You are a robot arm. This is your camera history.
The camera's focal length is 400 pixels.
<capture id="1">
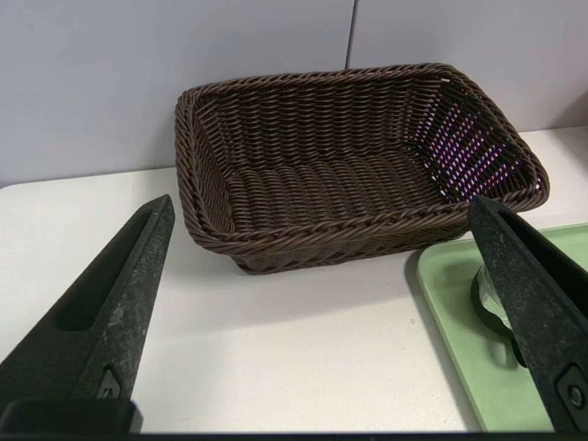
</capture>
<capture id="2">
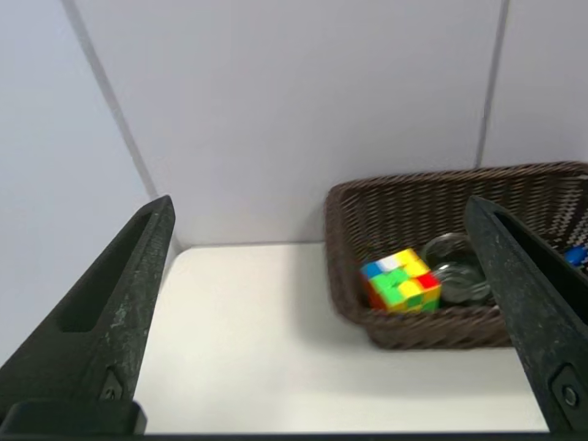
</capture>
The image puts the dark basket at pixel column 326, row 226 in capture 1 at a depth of 0.286 metres.
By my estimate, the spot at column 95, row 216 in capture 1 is 0.409 metres from the camera.
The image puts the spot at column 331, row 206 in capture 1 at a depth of 0.416 metres.
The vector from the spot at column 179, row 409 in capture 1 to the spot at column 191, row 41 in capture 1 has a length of 0.310 metres.
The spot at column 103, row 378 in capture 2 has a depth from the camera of 0.071 metres.
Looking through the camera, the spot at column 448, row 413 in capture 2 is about 0.353 metres away.
